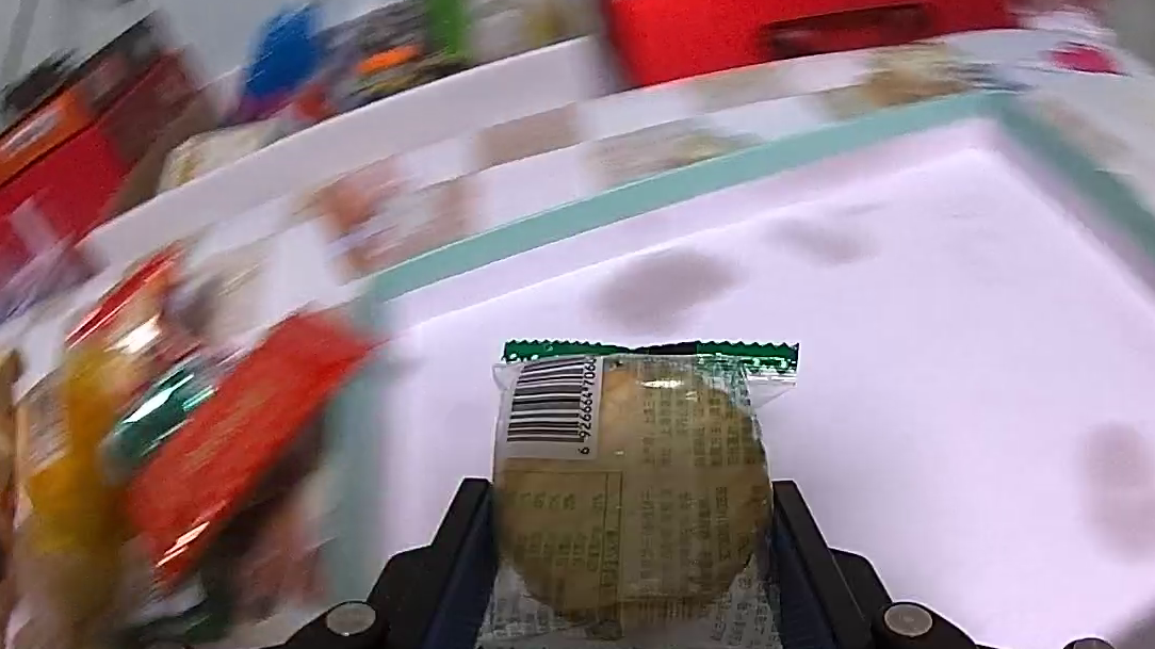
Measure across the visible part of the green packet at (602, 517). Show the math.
True size ≈ 4.8 cm
Edges: (494, 515), (770, 521)
Apparent size = √((770 − 494)² + (521 − 515)²) = 276 px
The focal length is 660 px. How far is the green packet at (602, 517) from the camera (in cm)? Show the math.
Depth = focal length × true size / apparent size = 660 × 4.8 / 276 = 11.5 cm
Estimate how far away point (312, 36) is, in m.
0.55
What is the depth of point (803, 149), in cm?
26.3
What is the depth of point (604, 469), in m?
0.11
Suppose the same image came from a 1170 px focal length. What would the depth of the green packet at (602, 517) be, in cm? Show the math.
Depth = focal length × true size / apparent size = 1170 × 4.8 / 276 = 20.3 cm
